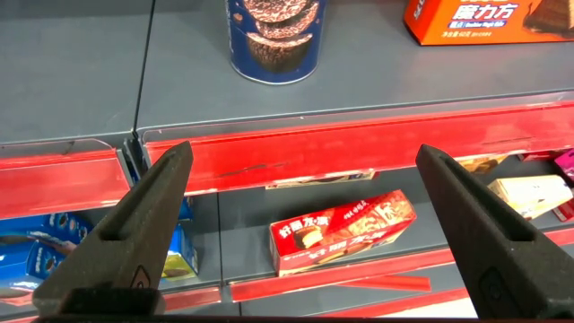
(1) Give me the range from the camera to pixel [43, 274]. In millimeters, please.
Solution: 430
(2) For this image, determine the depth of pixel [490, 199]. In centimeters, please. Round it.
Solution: 9
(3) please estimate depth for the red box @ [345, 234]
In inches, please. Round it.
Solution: 18
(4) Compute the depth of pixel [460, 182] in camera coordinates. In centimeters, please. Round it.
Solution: 10
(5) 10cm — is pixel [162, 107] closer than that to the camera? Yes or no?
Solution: no
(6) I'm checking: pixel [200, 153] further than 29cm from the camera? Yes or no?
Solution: no
